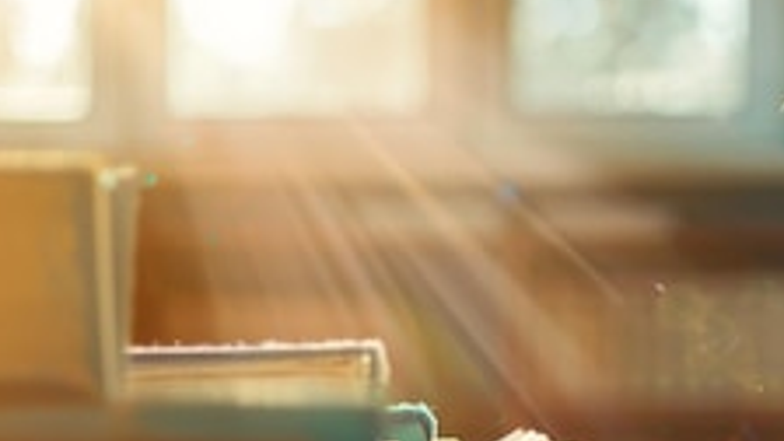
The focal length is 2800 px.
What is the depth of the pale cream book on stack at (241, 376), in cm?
193.2
